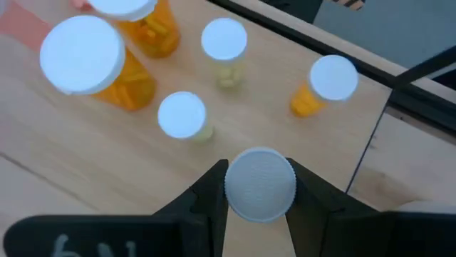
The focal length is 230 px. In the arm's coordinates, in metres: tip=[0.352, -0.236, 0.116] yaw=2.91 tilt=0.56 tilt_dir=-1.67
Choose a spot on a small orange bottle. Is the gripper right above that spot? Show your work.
Small orange bottle: at (330, 86)
Spot straight below the gripper: (253, 169)
Gap right in the picture ≈ 0.042 m
Gap up in the picture ≈ 0.045 m
Picture right, in the arm's axes = (cos(yaw), sin(yaw)) = (cos(2.91), sin(2.91)) = (-0.973, 0.230)
Picture up, in the arm's axes = (-sin(yaw), cos(yaw)) = (-0.230, -0.973)
Move = gap right × picture right + gap up × picture up = 0.042 × (-0.973, 0.230) + 0.045 × (-0.230, -0.973) = (-0.051, -0.034) m
Target = tip + move = (0.352, -0.236) + (-0.051, -0.034) = (0.301, -0.270) m
Length of the move = √((-0.051)² + (-0.034)²) = 0.061 m
Lined up (within 0.02 m)? 0.061 ≥ 0.02, so no
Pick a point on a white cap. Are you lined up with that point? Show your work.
White cap: at (260, 177)
Spot straight below the gripper: (253, 169)
Gap right in the picture ≈ 0.003 m
Gap up in the picture ≈ -0.003 m
Picture right, in the arm's axes = (cos(yaw), sin(yaw)) = (cos(2.91), sin(2.91)) = (-0.973, 0.230)
Picture up, in the arm's axes = (-sin(yaw), cos(yaw)) = (-0.230, -0.973)
Move = gap right × picture right + gap up × picture up = 0.003 × (-0.973, 0.230) + (-0.003) × (-0.230, -0.973) = (-0.002, 0.004) m
Target = tip + move = (0.352, -0.236) + (-0.002, 0.004) = (0.350, -0.232) m
Length of the move = √((-0.002)² + 0.004²) = 0.004 m
Lined up (within 0.02 m)? 0.004 < 0.02, so yes
